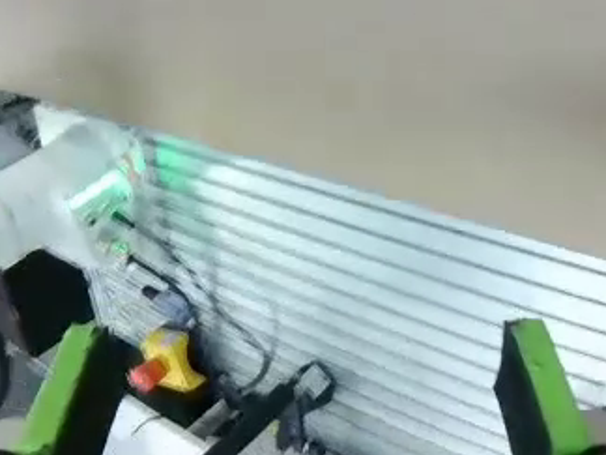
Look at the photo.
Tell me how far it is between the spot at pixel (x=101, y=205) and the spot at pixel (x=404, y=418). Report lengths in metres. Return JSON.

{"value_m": 0.46}

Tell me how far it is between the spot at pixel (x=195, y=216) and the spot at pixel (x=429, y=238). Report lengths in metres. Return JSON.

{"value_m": 0.32}

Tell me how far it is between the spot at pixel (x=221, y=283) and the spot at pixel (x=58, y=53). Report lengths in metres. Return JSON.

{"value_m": 0.37}

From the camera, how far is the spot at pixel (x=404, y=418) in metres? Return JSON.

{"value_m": 0.76}

